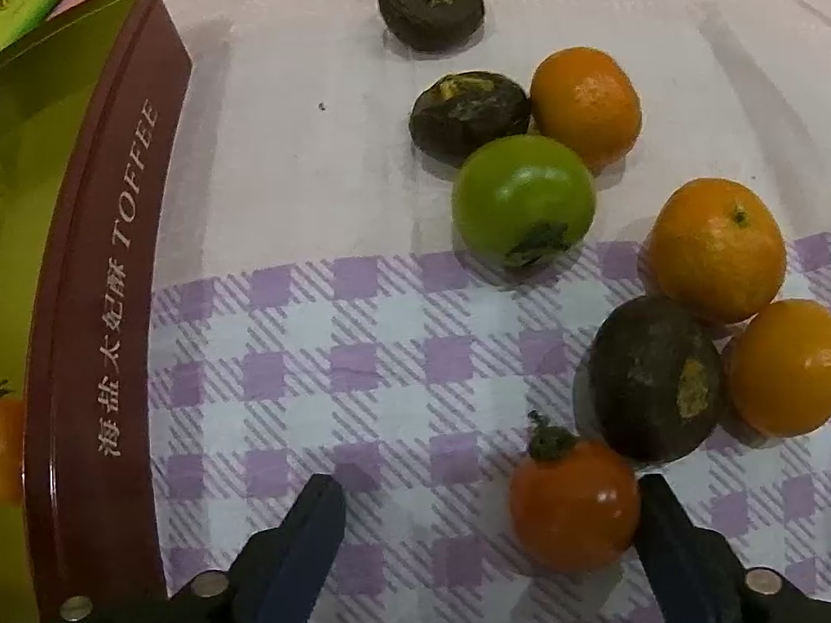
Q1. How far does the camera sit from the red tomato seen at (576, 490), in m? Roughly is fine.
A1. roughly 0.10 m

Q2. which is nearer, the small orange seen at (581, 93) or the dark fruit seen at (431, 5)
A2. the small orange

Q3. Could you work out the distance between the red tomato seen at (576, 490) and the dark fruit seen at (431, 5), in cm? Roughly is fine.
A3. roughly 16 cm

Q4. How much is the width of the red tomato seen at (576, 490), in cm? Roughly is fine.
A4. roughly 3 cm

